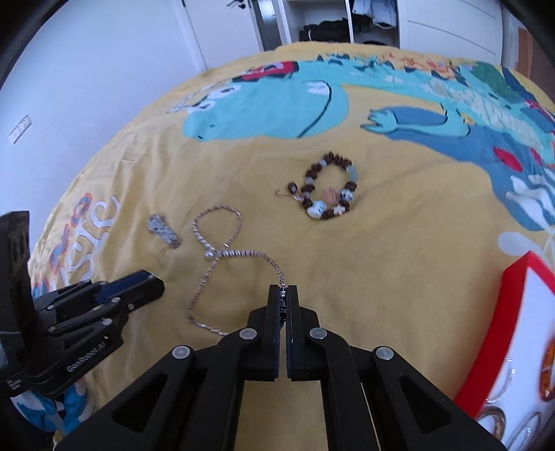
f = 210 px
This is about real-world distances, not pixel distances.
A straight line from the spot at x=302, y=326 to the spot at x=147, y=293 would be 13 centimeters long.
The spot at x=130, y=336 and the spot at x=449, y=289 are 27 centimeters apart.
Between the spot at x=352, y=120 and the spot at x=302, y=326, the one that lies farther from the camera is the spot at x=352, y=120.
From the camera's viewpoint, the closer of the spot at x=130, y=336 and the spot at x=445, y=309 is the spot at x=445, y=309.
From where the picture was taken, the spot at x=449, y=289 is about 12 centimeters away.
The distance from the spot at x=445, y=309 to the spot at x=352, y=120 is 25 centimeters.
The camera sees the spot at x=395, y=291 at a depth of 13 centimeters.
